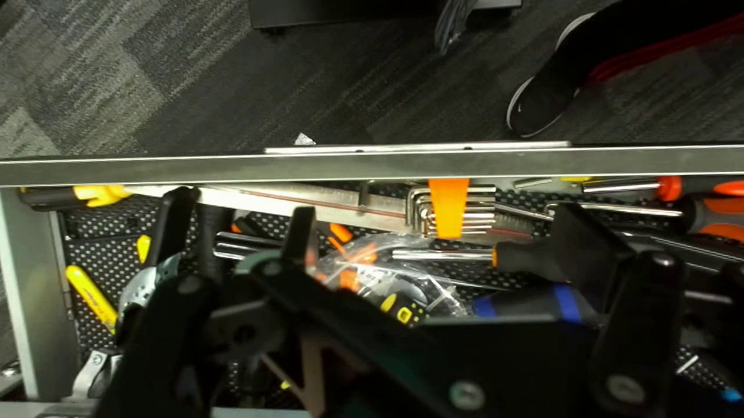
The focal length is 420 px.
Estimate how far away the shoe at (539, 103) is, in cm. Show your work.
Real size ≈ 11.8 cm
Endpoints: (521, 84), (555, 120)
Size in pixels = √((555 − 521)² + (120 − 84)²) = 50 px
Distance from the camera = focal length × real size / size in pixels = 420 × 11.8 / 50 = 99.1 cm
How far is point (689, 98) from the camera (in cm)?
101.0
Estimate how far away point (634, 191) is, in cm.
31.0
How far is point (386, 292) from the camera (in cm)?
32.8
